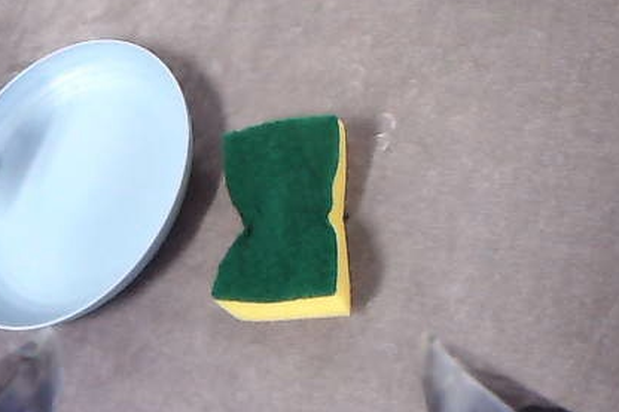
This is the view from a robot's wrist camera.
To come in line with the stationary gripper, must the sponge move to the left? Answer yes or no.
Yes.
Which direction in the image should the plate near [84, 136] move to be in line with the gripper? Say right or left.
Right.
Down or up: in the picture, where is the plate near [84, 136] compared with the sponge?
Up.
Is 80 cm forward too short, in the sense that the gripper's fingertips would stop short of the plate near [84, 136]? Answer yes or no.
No.
